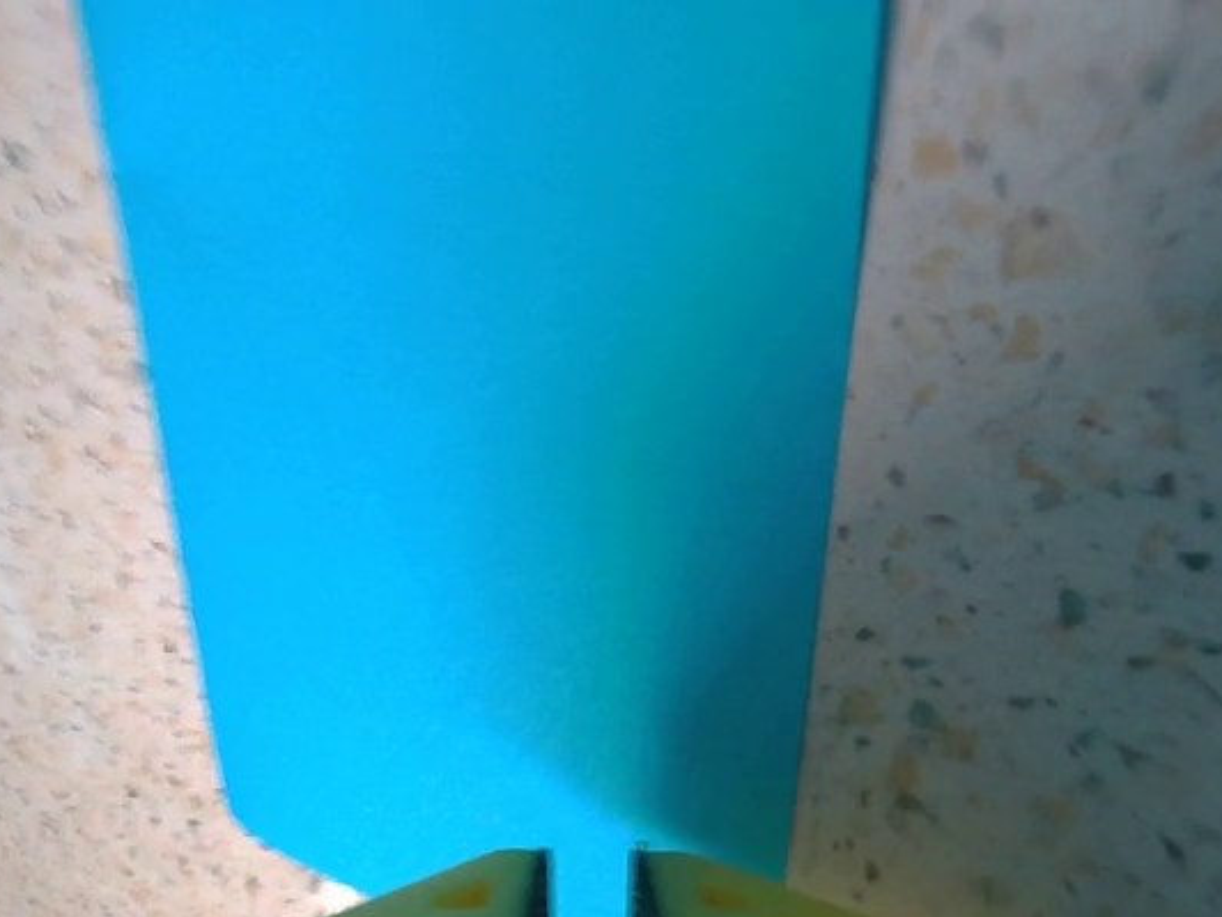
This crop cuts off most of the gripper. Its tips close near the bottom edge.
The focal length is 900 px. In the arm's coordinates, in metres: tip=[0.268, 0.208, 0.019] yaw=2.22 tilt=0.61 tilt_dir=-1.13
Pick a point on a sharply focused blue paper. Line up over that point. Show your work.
Sharply focused blue paper: at (497, 270)
Where the gripper would land: (651, 836)
Error right in the image ≈ -0.018 m
Error up in the image ≈ 0.062 m
Image right, in the arm's axes = (cos(yaw), sin(yaw)) = (cos(2.22), sin(2.22)) = (-0.605, 0.797)
Image up, in the arm's axes = (-sin(yaw), cos(yaw)) = (-0.797, -0.605)
Move = error right * image right + error up * image up = -0.018 * (-0.605, 0.797) + 0.062 * (-0.797, -0.605) = (-0.039, -0.052) m
Target = tip + move = (0.268, 0.208) + (-0.039, -0.052) = (0.229, 0.156) m
Length of the move = sqrt((-0.039)^2 + (-0.052)^2) = 0.065 m
Already lined up (within 0.02 m)? 0.065 >= 0.02, so no
